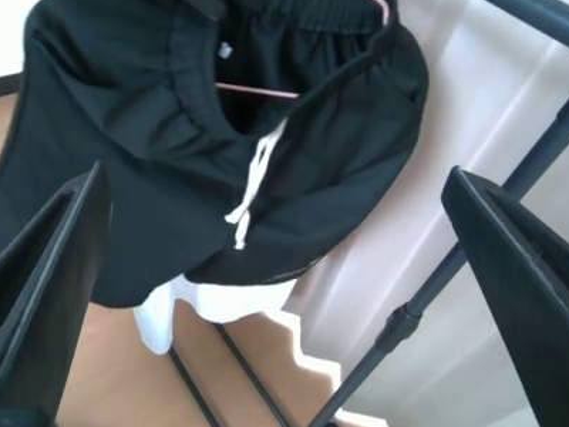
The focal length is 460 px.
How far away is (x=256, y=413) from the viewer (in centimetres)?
126.0

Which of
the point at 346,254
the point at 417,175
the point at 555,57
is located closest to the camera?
the point at 555,57

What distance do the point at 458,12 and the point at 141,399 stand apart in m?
1.181

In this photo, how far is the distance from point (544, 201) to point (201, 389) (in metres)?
0.973

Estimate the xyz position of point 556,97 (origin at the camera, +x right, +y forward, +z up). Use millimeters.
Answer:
(358, 629, 153)

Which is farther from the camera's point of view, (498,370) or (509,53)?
(498,370)

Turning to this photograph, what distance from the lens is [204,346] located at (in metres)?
1.342

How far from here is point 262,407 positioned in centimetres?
127.2

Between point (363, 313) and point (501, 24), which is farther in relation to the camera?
point (363, 313)

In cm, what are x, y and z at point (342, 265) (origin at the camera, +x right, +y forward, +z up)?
(14.2, 117.4, -13.2)

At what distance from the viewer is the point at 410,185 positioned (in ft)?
2.934

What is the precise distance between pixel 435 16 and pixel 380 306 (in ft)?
2.237

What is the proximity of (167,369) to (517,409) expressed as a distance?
0.887 metres

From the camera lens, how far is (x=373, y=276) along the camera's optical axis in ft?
3.607

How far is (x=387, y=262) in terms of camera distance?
104.2cm

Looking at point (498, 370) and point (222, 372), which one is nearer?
point (498, 370)

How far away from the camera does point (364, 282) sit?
44.64 inches

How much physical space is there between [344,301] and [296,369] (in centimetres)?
30.1

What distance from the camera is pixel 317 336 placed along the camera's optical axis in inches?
56.25

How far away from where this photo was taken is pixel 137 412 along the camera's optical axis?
122.1 centimetres

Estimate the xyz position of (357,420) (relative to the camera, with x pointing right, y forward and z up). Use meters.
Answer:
(0.210, 1.353, -0.602)

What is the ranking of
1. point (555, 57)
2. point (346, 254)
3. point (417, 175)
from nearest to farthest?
point (555, 57), point (417, 175), point (346, 254)

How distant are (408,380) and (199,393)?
0.560 meters
